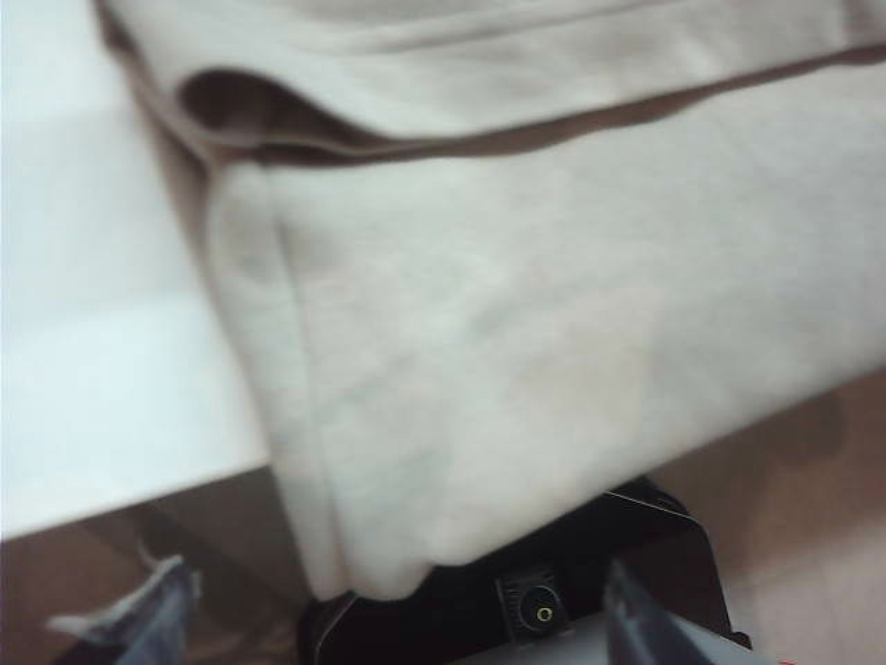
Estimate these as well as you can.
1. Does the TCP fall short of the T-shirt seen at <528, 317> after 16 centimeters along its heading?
No
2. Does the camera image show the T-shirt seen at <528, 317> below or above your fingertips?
Above
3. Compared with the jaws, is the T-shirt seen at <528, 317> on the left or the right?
right
